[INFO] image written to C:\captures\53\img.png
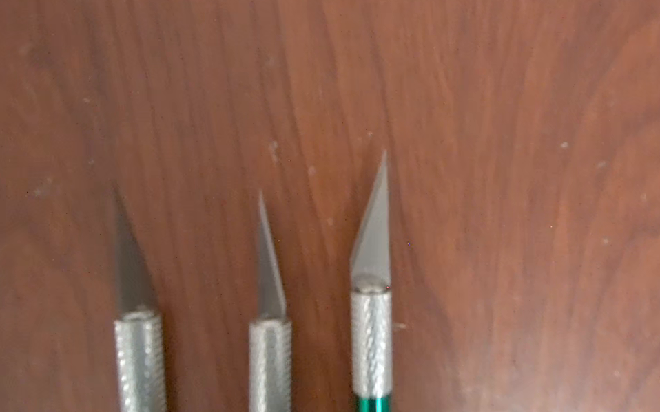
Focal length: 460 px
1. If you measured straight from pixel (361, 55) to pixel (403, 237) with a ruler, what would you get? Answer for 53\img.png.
3.6 centimeters
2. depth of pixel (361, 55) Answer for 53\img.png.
9.5 centimeters
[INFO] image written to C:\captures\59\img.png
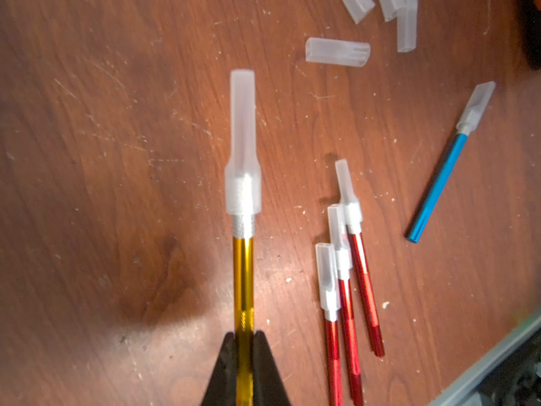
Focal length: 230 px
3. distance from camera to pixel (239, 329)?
8.2 centimeters
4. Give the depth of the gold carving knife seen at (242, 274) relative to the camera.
8.3 centimeters
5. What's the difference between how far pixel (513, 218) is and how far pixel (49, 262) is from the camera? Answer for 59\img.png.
15.9 centimeters
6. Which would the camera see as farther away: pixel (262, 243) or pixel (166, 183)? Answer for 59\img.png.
pixel (262, 243)
